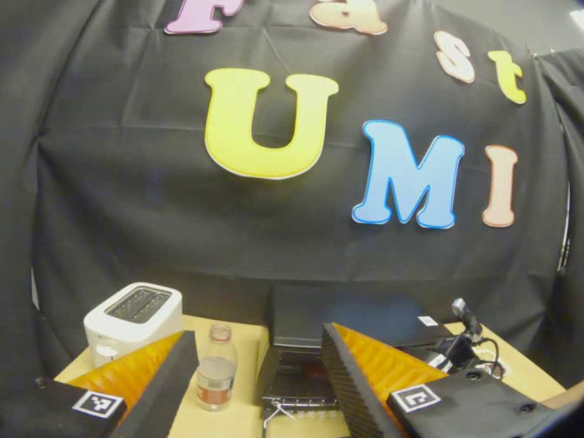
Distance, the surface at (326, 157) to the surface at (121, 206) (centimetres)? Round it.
56 cm.
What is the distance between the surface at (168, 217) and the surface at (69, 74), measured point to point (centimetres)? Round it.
61 cm.
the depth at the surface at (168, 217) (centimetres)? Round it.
66 cm.
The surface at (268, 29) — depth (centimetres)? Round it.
63 cm.
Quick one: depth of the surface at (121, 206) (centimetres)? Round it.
62 cm.
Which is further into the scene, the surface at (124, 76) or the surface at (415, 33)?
The surface at (415, 33).
